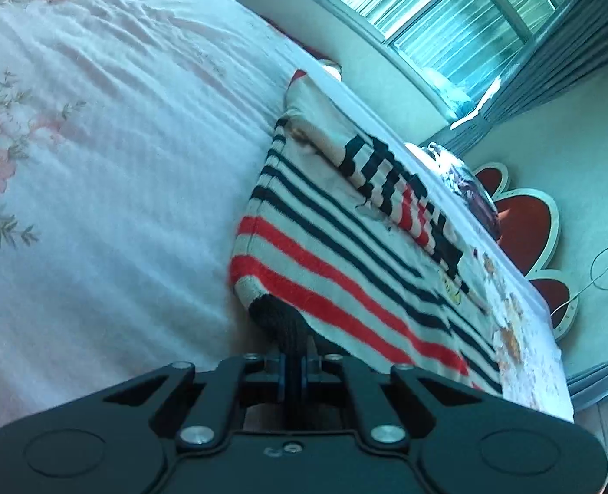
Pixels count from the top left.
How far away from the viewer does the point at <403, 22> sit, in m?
1.660 m

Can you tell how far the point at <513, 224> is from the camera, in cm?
167.9 cm

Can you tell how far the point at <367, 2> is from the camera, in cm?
164.3 cm

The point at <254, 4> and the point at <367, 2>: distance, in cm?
72.3 cm

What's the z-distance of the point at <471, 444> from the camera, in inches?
2.0 in

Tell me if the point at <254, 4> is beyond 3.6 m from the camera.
no

